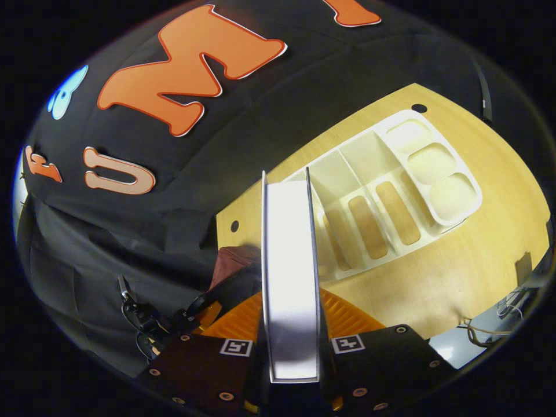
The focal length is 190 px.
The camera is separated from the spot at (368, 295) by 14.1 inches.
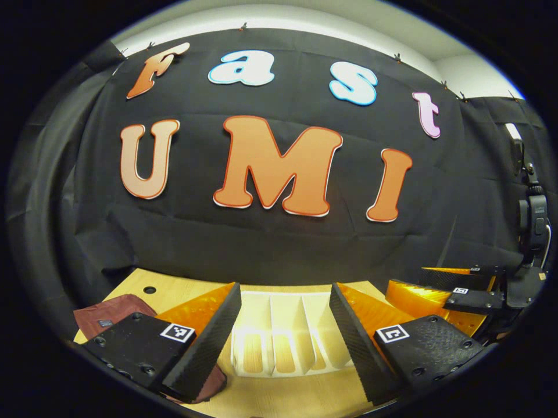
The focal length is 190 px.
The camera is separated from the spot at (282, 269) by 28.3 inches.
